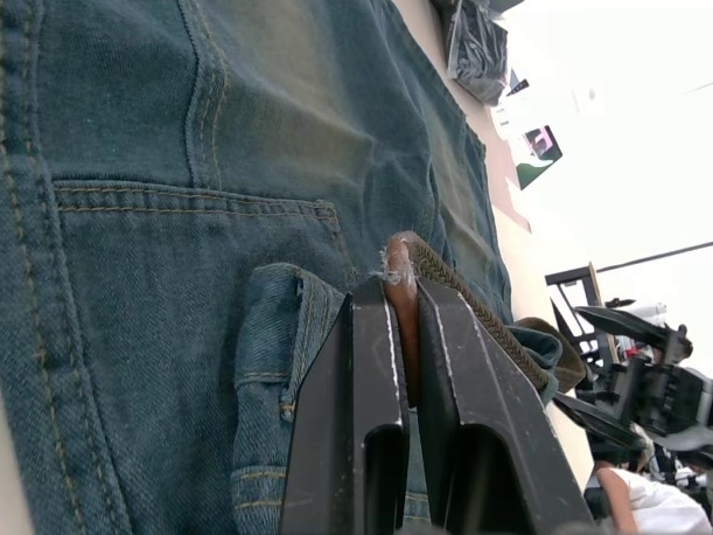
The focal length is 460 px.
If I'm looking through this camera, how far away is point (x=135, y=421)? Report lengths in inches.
approximately 4.9 in
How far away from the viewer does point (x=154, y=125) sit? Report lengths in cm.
approximately 15.2 cm
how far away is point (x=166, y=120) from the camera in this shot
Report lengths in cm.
approximately 15.7 cm
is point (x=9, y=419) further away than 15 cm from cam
no
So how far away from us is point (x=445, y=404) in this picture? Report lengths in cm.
approximately 6.3 cm
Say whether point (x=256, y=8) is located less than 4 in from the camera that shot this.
no
